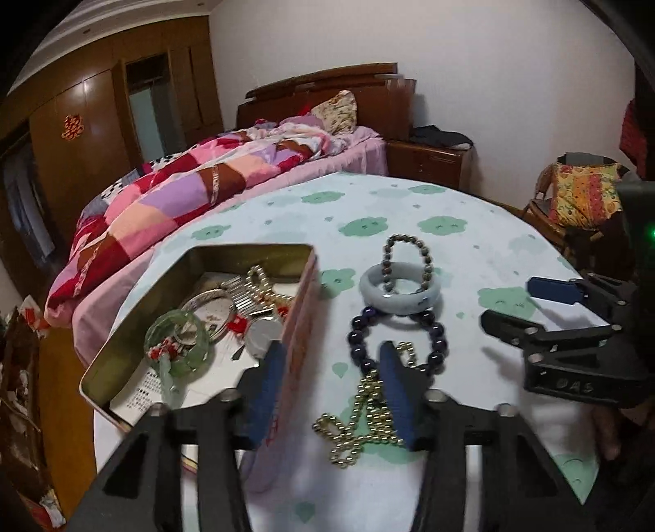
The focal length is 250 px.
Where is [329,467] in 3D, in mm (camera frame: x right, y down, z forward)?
(0, 108, 118)

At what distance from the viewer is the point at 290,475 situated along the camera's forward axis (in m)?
0.114

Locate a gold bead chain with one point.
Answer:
(364, 422)

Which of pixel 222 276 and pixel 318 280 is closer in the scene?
pixel 318 280

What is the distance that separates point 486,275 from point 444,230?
0.307 feet

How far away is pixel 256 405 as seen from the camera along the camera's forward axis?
0.240 feet

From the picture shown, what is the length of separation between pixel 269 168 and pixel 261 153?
0.437ft

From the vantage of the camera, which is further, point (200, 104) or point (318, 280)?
point (200, 104)

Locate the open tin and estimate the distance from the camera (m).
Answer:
[197,254], 0.252 m

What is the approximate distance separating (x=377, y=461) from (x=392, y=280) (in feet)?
0.548

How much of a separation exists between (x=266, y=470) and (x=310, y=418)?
0.156ft

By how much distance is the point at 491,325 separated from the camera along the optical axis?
0.475ft

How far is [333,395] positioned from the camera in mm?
158

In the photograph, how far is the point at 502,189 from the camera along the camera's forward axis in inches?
55.95

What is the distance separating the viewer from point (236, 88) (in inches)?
90.85

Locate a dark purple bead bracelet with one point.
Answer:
[399, 340]

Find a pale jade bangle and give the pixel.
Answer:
(400, 299)

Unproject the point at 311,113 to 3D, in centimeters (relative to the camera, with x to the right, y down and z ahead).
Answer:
(-14.6, -128.9, 160.6)

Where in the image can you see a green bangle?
(178, 348)

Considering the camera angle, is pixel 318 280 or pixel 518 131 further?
pixel 518 131

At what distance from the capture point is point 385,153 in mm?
1491

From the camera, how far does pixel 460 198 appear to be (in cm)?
35.6

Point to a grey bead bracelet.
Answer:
(409, 262)
